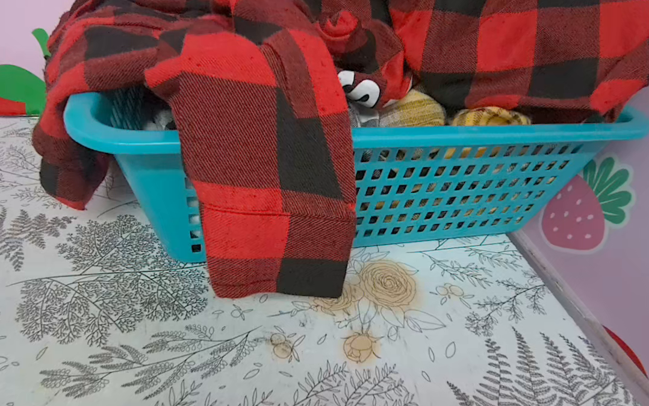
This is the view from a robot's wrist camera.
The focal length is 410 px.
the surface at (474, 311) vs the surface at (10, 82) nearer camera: The surface at (474, 311).
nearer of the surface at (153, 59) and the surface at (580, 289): The surface at (153, 59).
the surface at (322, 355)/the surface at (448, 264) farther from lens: The surface at (448, 264).
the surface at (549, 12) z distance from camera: 30 centimeters.
